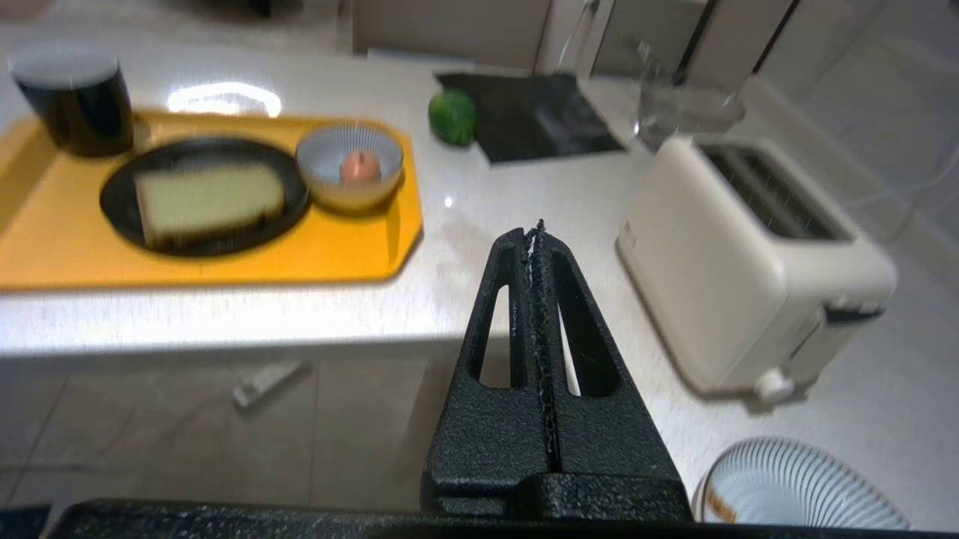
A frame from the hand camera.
camera-relative depth of the black cloth at pixel [537, 120] versus the cream toaster: farther or closer?
Farther

Considering the gripper fingers open to 50 centimeters, is the cream toaster too wide to fit between them? Reply YES or NO.
NO

Which way should someone move the cream toaster so it appears centred left-to-right in the photo, with the camera unchanged?
Left

which way does the egg need to move to get to the cream toaster? left or right?
Right

The black cloth at pixel [537, 120] stays where it is. Does the egg need to be moved left or right to reach it?
Right

Down or up in the picture: which way must the egg go to end up at the cream toaster?
Down

If the cream toaster stays put, does the egg need a nudge closer to the camera or farther from the camera to meet it?
Closer

